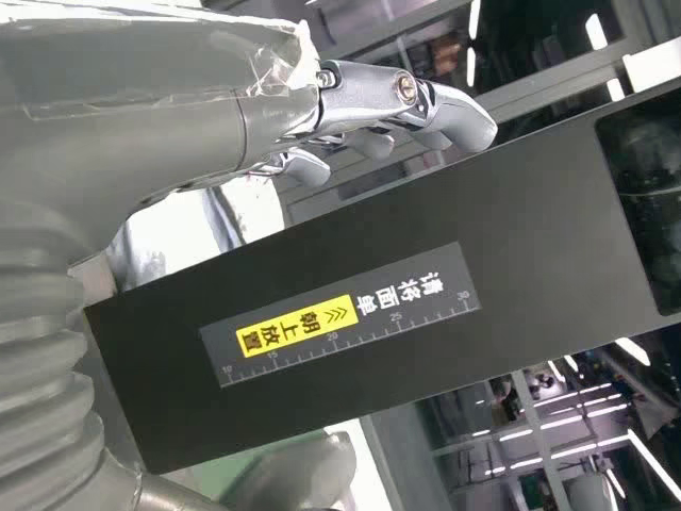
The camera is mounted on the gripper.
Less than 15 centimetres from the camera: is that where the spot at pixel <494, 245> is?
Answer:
Nope
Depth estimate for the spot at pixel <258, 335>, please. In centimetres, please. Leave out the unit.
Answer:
35.0
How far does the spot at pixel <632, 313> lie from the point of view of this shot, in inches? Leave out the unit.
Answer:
10.9
